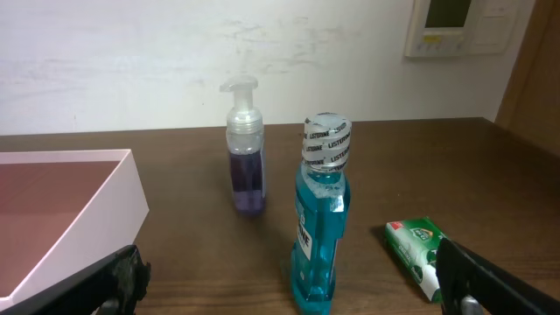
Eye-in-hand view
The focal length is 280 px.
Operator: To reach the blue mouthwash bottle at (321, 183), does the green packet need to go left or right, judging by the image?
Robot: left
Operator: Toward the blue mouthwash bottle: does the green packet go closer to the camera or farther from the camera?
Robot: closer
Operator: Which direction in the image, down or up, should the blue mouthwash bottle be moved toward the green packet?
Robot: down
